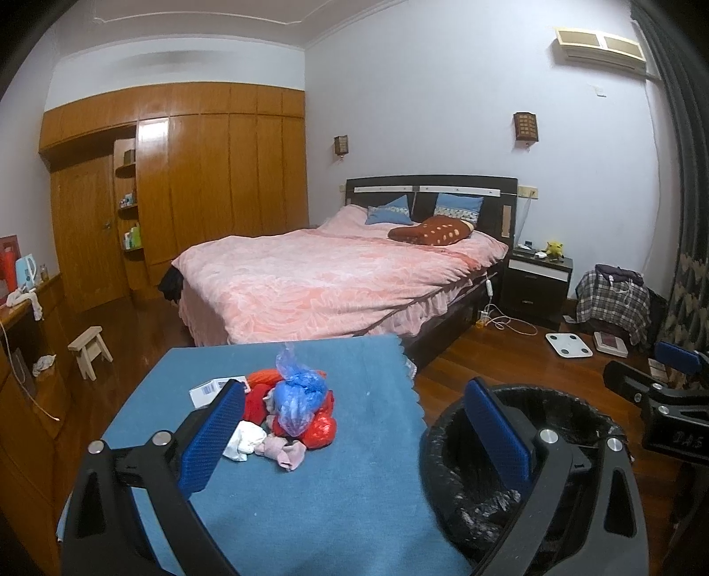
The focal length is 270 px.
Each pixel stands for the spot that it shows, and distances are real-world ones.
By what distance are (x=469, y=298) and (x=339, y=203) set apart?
2.285 metres

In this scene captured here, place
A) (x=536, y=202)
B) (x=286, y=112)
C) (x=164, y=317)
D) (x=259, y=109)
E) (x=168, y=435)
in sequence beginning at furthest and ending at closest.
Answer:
(x=286, y=112) → (x=259, y=109) → (x=164, y=317) → (x=536, y=202) → (x=168, y=435)

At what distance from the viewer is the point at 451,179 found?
2.110 metres

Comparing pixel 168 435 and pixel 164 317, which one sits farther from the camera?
pixel 164 317

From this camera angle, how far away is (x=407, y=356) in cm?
112.5

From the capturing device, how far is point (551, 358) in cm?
125.3

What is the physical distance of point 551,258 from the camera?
5.067ft

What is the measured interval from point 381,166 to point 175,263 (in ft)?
7.211

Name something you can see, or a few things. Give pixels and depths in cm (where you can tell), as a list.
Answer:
- small white box (212, 391)
- blue plastic bag (297, 396): 34.6 cm
- blue-covered table (354, 479): 30.0 cm
- dark nightstand (538, 284): 153.6 cm
- small wooden stool (91, 350)
- pink cover (328, 284): 97.4 cm

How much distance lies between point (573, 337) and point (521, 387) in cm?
154.5

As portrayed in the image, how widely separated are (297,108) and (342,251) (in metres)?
2.936

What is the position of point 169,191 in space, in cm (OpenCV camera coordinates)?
(-203.1, -121.4, 228.9)

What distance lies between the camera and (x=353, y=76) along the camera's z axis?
95.62 inches

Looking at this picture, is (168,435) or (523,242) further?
(523,242)

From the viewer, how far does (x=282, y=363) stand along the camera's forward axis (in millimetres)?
367

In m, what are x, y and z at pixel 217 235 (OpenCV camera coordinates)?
(-1.625, -0.785, 2.881)

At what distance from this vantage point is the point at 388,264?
1.200m

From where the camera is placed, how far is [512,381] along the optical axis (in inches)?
44.81
